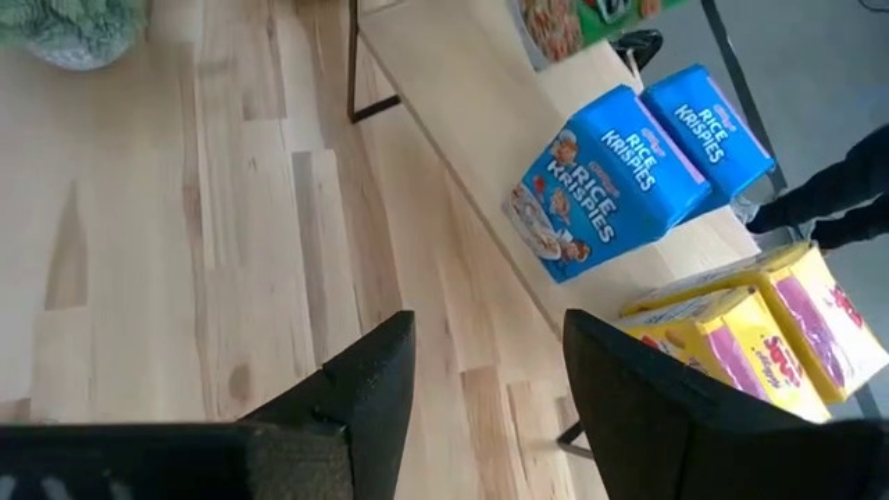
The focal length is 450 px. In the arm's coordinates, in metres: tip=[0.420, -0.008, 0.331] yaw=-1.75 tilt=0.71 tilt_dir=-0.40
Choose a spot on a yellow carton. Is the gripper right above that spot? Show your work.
Yellow carton: at (714, 331)
Going straight down, the gripper lands at: (395, 383)
Gap right in the picture ≈ 0.127 m
Gap up in the picture ≈ 0.014 m
Picture right, in the arm's axes = (cos(yaw), sin(yaw)) = (cos(-1.75), sin(-1.75)) = (-0.178, -0.984)
Picture up, in the arm's axes = (-sin(yaw), cos(yaw)) = (0.984, -0.178)
Move = gap right · picture right + gap up · picture up = 0.127 · (-0.178, -0.984) + 0.014 · (0.984, -0.178) = (-0.009, -0.127) m
Goal = tip + move = (0.420, -0.008) + (-0.009, -0.127) = (0.411, -0.135) m
Length of the move = √((-0.009)² + (-0.127)²) = 0.127 m
Lined up (within 0.02 m)? 0.127 ≥ 0.02, so no
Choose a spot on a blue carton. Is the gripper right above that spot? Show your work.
Blue carton: at (613, 186)
Going straight down, the gripper lands at: (395, 383)
Gap right in the picture ≈ 0.089 m
Gap up in the picture ≈ 0.088 m
Picture right, in the arm's axes = (cos(yaw), sin(yaw)) = (cos(-1.75), sin(-1.75)) = (-0.178, -0.984)
Picture up, in the arm's axes = (-sin(yaw), cos(yaw)) = (0.984, -0.178)
Move = gap right · picture right + gap up · picture up = 0.089 · (-0.178, -0.984) + 0.088 · (0.984, -0.178) = (0.071, -0.103) m
Goal = tip + move = (0.420, -0.008) + (0.071, -0.103) = (0.491, -0.111) m
Length of the move = √(0.071² + (-0.103)²) = 0.125 m
Lined up (within 0.02 m)? 0.125 ≥ 0.02, so no
